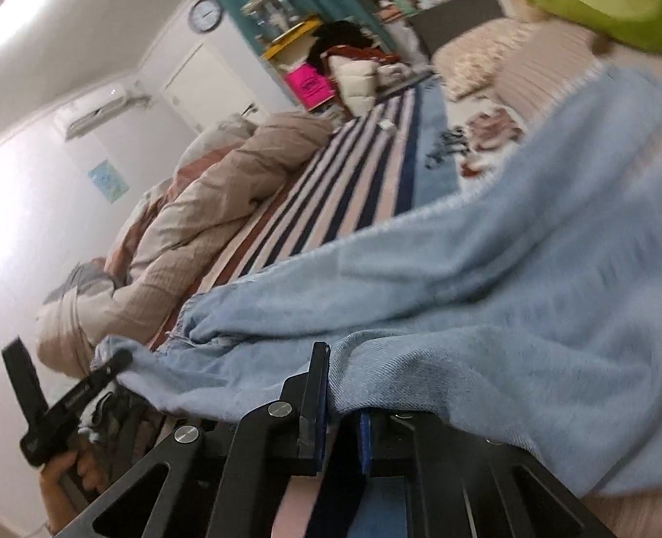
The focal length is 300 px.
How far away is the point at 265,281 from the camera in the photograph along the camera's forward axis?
370 millimetres

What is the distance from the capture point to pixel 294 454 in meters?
0.065

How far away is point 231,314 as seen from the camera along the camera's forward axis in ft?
1.188

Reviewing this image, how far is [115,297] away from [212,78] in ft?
9.990

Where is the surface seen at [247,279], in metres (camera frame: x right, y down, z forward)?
(-0.152, 0.018, 0.534)

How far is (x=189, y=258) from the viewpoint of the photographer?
0.737m

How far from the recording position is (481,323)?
167 millimetres

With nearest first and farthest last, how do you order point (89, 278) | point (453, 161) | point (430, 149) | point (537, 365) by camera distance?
point (537, 365), point (453, 161), point (430, 149), point (89, 278)

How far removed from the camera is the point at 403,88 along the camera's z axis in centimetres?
146.2

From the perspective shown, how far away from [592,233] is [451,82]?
625 mm

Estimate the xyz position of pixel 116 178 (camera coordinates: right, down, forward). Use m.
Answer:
(-2.039, -0.870, 2.229)

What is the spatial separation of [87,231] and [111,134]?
1.098m

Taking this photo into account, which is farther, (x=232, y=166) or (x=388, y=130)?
(x=232, y=166)

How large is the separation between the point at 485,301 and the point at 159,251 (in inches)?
31.75

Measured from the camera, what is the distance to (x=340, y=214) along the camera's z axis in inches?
19.82

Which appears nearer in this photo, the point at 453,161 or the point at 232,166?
the point at 453,161

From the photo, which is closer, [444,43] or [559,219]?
[559,219]

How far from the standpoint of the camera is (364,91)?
5.183ft

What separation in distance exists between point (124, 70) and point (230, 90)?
56.33 inches

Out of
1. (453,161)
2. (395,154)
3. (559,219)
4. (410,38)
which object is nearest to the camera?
(559,219)

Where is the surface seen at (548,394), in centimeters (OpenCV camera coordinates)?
(8.9, 5.1, 9.1)

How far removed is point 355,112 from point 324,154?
40.02 inches

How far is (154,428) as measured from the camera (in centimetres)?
34.5
